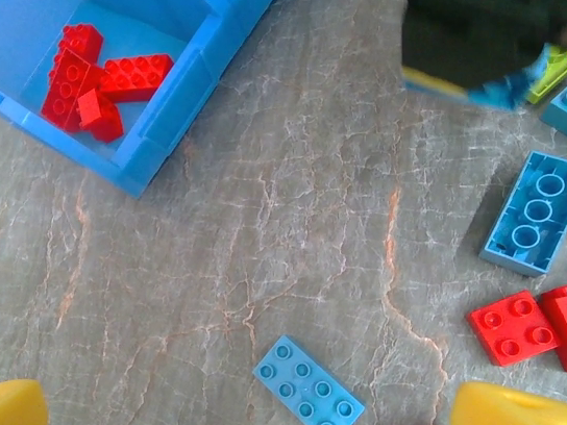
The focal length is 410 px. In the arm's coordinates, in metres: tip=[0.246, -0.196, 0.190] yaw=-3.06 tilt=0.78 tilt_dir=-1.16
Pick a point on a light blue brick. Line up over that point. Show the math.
Light blue brick: pixel (322, 403)
Where the gripper would land: (335, 376)
Offset right in the image ~ -0.009 m
Offset up in the image ~ -0.015 m
Image right, in the arm's axes = (cos(yaw), sin(yaw)) = (cos(-3.06), sin(-3.06)) = (-0.997, -0.082)
Image up, in the arm's axes = (-sin(yaw), cos(yaw)) = (0.082, -0.997)
Move = offset right * image right + offset up * image up = -0.009 * (-0.997, -0.082) + (-0.015) * (0.082, -0.997) = (0.008, 0.016) m
New position = tip + move = (0.246, -0.196) + (0.008, 0.016) = (0.254, -0.180) m
Length of the move = sqrt(0.008**2 + 0.016**2) = 0.018 m
Lined up before the move (within 0.02 m)? 0.018 < 0.02, so yes
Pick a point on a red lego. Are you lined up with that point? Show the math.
Red lego: pixel (514, 330)
Where the gripper would land: (335, 376)
Offset right in the image ~ 0.096 m
Offset up in the image ~ 0.022 m
Image right, in the arm's axes = (cos(yaw), sin(yaw)) = (cos(-3.06), sin(-3.06)) = (-0.997, -0.082)
Image up, in the arm's axes = (-sin(yaw), cos(yaw)) = (0.082, -0.997)
Move = offset right * image right + offset up * image up = 0.096 * (-0.997, -0.082) + 0.022 * (0.082, -0.997) = (-0.094, -0.030) m
New position = tip + move = (0.246, -0.196) + (-0.094, -0.030) = (0.152, -0.226) m
Length of the move = sqrt((-0.094)**2 + (-0.030)**2) = 0.099 m
Lined up (within 0.02 m)? 0.099 >= 0.02, so no
